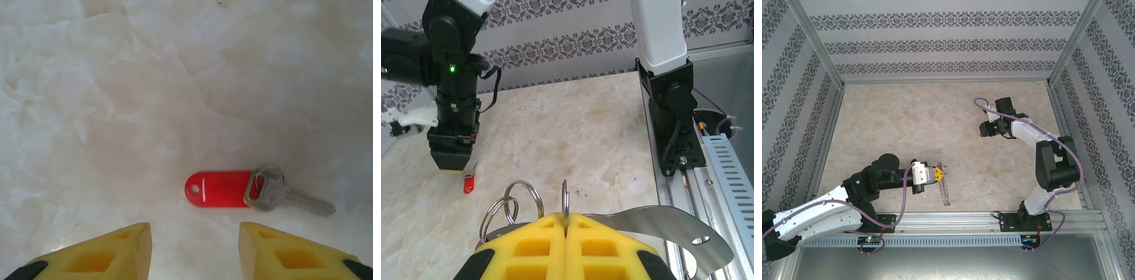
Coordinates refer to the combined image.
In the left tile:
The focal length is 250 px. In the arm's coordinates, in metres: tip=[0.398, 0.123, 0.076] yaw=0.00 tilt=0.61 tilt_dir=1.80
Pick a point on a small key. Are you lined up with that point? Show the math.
Small key: at (269, 197)
Spot straight below the gripper: (210, 210)
Offset right in the image ~ 0.036 m
Offset up in the image ~ 0.008 m
Image right, in the arm's axes = (cos(yaw), sin(yaw)) = (cos(0.00), sin(0.00)) = (1.000, 0.000)
Image up, in the arm's axes = (-sin(yaw), cos(yaw)) = (0.000, 1.000)
Move = offset right * image right + offset up * image up = 0.036 * (1.000, 0.000) + 0.008 * (0.000, 1.000) = (0.036, 0.008) m
Goal = tip + move = (0.398, 0.123) + (0.036, 0.008) = (0.434, 0.131) m
Length of the move = sqrt(0.036**2 + 0.008**2) = 0.037 m
Lined up (within 0.02 m)? 0.037 >= 0.02, so no
